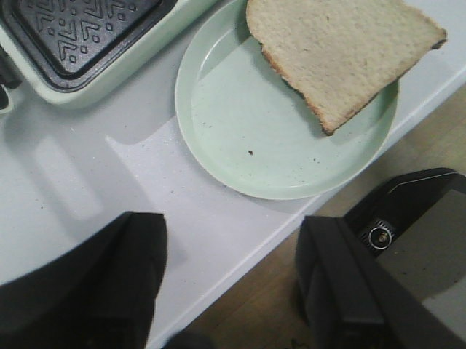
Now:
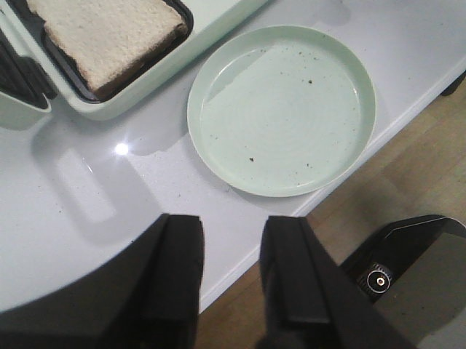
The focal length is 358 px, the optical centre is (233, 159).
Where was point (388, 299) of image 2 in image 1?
[389, 256]
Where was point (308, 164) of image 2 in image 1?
[315, 159]
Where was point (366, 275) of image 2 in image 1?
[368, 232]
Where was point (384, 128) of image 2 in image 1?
[404, 115]
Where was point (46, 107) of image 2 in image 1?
[6, 105]
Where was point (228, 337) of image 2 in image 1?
hidden
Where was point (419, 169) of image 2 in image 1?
[430, 119]
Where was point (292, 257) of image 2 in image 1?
on the gripper
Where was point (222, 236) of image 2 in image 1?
[219, 237]
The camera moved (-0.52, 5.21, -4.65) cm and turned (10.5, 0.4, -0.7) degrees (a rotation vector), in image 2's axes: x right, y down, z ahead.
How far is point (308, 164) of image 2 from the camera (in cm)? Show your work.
Same point in image 1: (315, 159)
Lens distortion: small
With the camera's turn undone = (315, 159) rotated by (-10.5, -0.4, 0.7) degrees = (313, 226)
Parallax in y = 226 - 164 = 62 px
Pixels from centre = 226 - 159 = 67 px
Depth = (focal length * move down - pixels from centre * move ahead) / parallax = (358 * 5.21 - 67 * (-4.65)) / 62 = (1865.18 - (-311.55)) / 62 = 2176.73 / 62 = 35.1 cm
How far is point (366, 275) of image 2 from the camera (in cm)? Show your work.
Same point in image 1: (368, 232)
Lens distortion: small
With the camera's turn undone = (368, 232) rotated by (-10.5, -0.4, 0.7) degrees = (371, 305)
Parallax in y = 305 - 275 = 30 px
Pixels from centre = 305 - 159 = 146 px
Depth = (focal length * move down - pixels from centre * move ahead) / parallax = (358 * 5.21 - 146 * (-4.65)) / 30 = (1865.18 - (-678.9)) / 30 = 2544.08 / 30 = 84.8 cm
